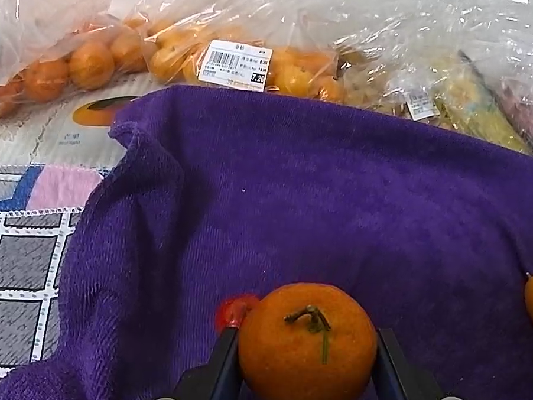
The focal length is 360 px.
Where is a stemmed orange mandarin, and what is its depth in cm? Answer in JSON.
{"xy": [308, 349], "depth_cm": 9.5}
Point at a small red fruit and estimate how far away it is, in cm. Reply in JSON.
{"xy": [234, 311], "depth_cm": 13.9}
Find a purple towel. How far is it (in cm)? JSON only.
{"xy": [343, 219], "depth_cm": 21.1}
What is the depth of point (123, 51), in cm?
25.1
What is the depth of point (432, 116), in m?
0.285
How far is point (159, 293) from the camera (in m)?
0.143
